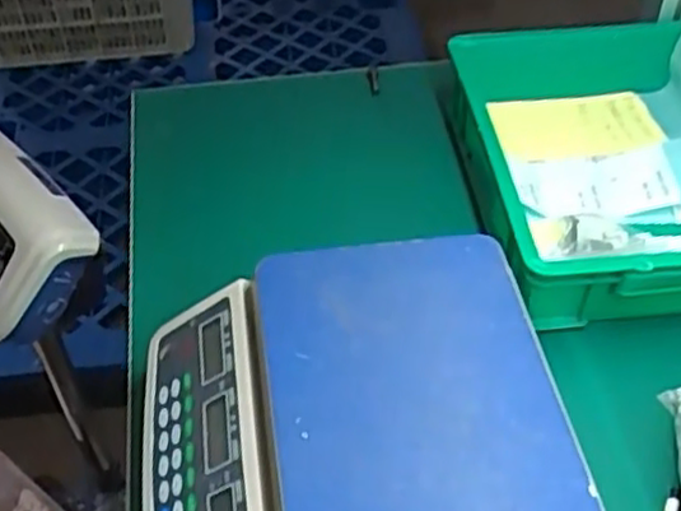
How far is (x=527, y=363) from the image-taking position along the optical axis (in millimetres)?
589

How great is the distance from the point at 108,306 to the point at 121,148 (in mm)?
461

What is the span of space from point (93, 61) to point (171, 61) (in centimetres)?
19.9

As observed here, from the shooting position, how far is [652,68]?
990 mm

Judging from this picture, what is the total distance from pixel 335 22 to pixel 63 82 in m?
0.806

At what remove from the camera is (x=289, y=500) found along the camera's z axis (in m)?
0.494

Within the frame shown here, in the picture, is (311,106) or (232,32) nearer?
(311,106)

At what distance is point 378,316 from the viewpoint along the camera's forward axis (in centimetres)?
59.5

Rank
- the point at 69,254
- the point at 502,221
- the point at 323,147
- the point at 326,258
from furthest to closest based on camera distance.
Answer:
the point at 323,147
the point at 69,254
the point at 502,221
the point at 326,258

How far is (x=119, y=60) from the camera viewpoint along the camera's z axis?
2095 mm

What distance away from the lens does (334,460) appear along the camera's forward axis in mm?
512

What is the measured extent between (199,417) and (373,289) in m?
0.152

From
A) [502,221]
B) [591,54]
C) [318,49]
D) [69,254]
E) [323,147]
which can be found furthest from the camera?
[318,49]

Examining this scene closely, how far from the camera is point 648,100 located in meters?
1.011

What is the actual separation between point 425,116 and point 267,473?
23.76 inches

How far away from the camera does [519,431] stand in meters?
0.543

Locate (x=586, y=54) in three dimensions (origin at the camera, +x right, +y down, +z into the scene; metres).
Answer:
(0.269, -0.220, 0.972)

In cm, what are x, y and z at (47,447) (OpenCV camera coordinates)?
(-49.5, 32.4, 142.9)

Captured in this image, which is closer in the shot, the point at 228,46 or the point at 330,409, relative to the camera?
the point at 330,409

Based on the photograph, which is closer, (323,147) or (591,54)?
(591,54)

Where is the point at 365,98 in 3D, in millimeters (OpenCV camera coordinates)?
(29, -180, 1010)

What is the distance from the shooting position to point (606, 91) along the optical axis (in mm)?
1010

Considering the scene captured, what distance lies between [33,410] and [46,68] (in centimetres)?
89.3
